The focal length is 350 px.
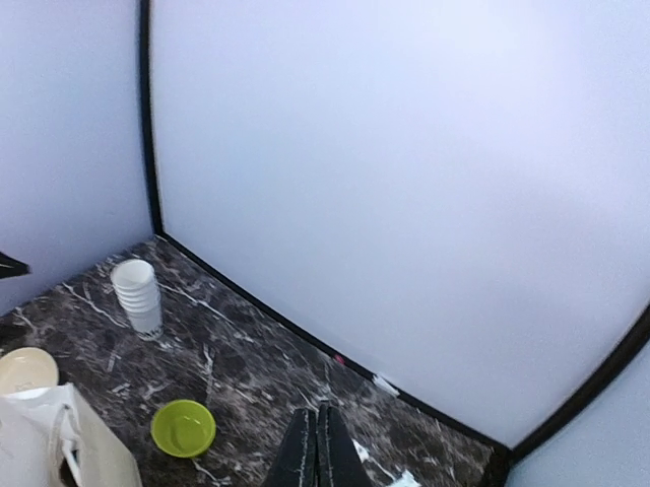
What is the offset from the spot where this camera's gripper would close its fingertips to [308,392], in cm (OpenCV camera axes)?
(-1.5, 25.0, 57.4)

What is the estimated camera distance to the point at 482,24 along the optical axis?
0.353m

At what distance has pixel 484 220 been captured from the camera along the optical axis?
46.4 centimetres

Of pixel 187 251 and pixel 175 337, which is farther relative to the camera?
pixel 187 251

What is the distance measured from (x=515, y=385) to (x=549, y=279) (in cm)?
22.6

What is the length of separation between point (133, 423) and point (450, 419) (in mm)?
641

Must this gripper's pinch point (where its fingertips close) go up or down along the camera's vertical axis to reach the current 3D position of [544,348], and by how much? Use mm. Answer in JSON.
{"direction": "down", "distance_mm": 119}

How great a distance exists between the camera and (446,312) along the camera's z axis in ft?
1.857

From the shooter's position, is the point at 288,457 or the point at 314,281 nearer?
the point at 288,457

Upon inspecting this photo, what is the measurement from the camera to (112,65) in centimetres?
72.9

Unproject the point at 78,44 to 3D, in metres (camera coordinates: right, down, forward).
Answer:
(-0.585, -0.494, 0.623)

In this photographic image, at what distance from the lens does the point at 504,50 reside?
0.352 meters

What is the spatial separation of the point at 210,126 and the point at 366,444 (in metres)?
0.749

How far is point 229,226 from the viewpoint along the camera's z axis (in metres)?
0.846

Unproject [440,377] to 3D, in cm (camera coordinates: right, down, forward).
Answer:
(24.8, 26.6, 62.9)

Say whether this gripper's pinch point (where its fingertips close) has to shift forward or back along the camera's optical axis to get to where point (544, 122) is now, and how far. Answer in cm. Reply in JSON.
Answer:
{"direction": "forward", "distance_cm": 26.5}

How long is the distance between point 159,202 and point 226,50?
0.581m

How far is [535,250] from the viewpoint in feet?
1.411

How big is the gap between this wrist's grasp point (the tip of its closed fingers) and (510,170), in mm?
441

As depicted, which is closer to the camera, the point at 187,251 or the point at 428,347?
the point at 428,347

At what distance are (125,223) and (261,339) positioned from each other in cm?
59.7

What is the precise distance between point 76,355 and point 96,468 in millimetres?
457

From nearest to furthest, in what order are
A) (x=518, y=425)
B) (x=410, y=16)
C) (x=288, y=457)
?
(x=288, y=457)
(x=410, y=16)
(x=518, y=425)

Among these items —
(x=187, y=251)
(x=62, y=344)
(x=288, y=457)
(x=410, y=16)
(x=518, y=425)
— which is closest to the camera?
(x=288, y=457)

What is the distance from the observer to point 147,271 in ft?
2.137

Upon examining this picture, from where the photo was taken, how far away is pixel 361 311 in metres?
0.687

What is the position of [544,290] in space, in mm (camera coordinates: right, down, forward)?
(343, 70, 441)
